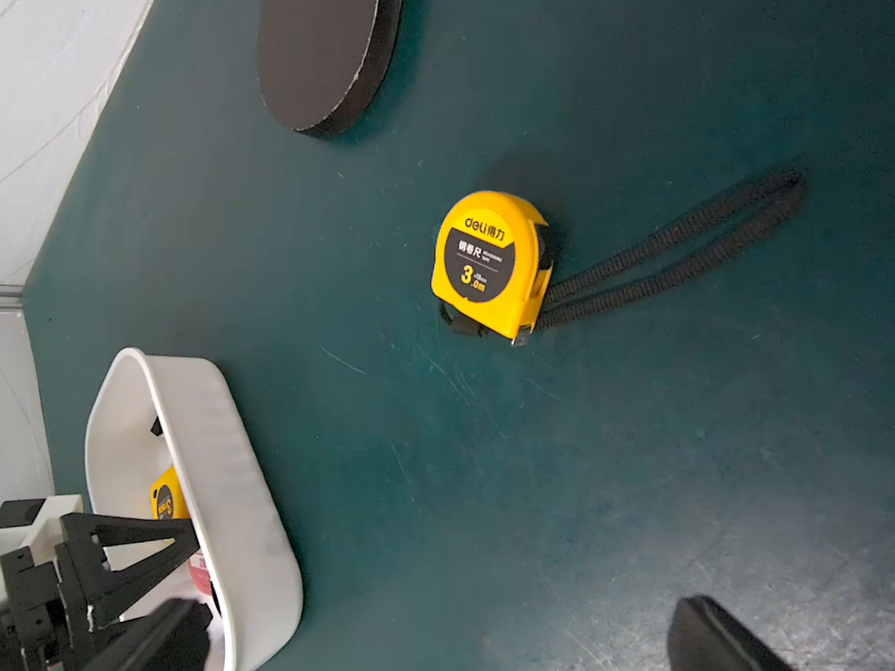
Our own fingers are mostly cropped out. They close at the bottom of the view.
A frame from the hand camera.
**Question:** How far left or right should I steer the arm to line up with the small yellow tape measure at pixel (x=492, y=264)?
**Answer:** right 0.030 m

**Question:** Moving forward 0.1 m along where it's aimed, does the hand stay short of the small yellow tape measure at pixel (x=492, y=264)? True or false?
**Answer:** true

**Question:** To have my jaws aim straight at the small yellow tape measure at pixel (x=492, y=264), which way in my camera view: up or down?
**Answer:** up

